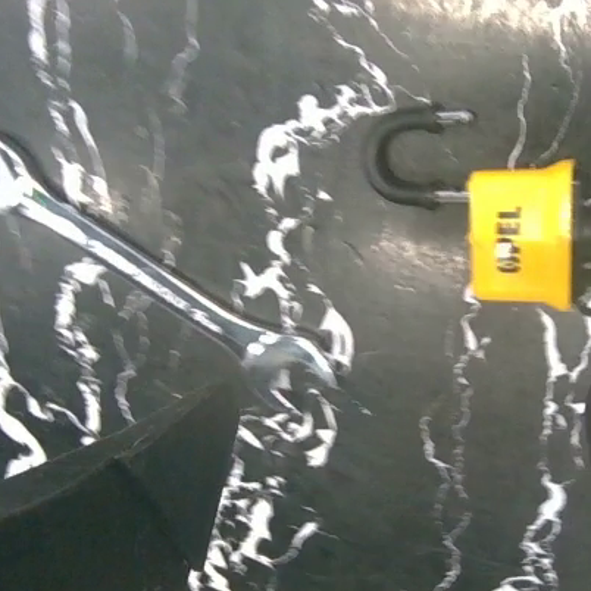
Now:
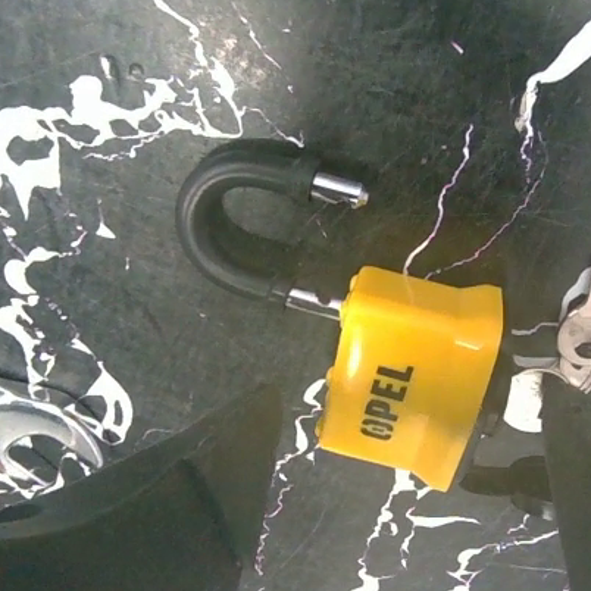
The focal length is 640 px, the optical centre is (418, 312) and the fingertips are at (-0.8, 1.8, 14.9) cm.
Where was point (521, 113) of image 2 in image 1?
[554, 38]
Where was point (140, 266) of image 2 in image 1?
[346, 215]
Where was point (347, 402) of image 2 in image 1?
[483, 252]
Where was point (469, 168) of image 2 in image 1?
[532, 84]
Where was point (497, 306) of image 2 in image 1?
[569, 163]
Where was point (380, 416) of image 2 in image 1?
[507, 252]
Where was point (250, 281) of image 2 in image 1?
[411, 193]
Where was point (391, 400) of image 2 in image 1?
[512, 236]
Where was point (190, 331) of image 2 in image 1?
[381, 257]
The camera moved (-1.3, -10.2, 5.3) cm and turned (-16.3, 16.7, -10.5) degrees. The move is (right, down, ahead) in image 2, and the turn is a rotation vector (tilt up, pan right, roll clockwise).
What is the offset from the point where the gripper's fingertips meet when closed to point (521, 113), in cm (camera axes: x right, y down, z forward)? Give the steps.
Same point in image 1: (554, 38)
Lens distortion: small
With the camera's turn undone = (554, 38) rotated by (16.3, -16.7, 10.5) degrees = (445, -181)
Disparity in y = -181 − 113 = -294 px
Pixels from centre = -181 − 312 = -493 px
Depth = (focal length × move down − pixels from centre × move ahead) / disparity = (640 × (-10.2) − (-493) × 5.3) / (-294) = (-6528 − (-2612.9)) / (-294) = -3915.1 / (-294) = 13.3 cm
Right of the camera = (x − centre x) × depth / focal length = (521 − 418) × 13.3 / 640 = 2.1 cm
Down from the camera = (y − centre y) × depth / focal length = (113 − 312) × 13.3 / 640 = -4.1 cm
From the fingertips = (right, down, depth) − fingertips = (2.1, -4.1, 13.3) − (-0.8, 1.8, 14.9) = (2.9, -5.9, -1.6) cm
Between the fingers? no
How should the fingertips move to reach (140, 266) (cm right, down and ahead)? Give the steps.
Same point in image 1: (346, 215)
Lens distortion: small
With the camera's turn undone = (346, 215) rotated by (16.3, -16.7, 10.5) degrees = (169, -36)
Disparity in y = -36 − 266 = -302 px
Pixels from centre = -36 − 312 = -348 px
Depth = (focal length × move down − pixels from centre × move ahead) / disparity = (640 × (-10.2) − (-348) × 5.3) / (-302) = (-6528 − (-1844.4)) / (-302) = -4683.6 / (-302) = 15.5 cm
Right of the camera = (x − centre x) × depth / focal length = (140 − 418) × 15.5 / 640 = -6.7 cm
Down from the camera = (y − centre y) × depth / focal length = (266 − 312) × 15.5 / 640 = -1.1 cm
From the fingertips = (right, down, depth) − fingertips = (-6.7, -1.1, 15.5) − (-0.8, 1.8, 14.9) = (-5.9, -2.9, 0.6) cm
Between the fingers? no
